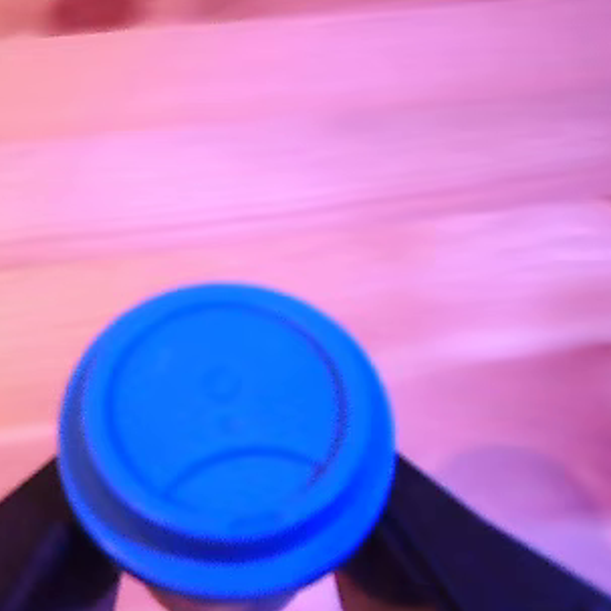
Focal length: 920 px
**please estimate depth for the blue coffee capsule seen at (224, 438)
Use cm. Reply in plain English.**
Somewhere near 8.5 cm.

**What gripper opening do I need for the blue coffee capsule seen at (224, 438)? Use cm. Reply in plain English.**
3.1 cm

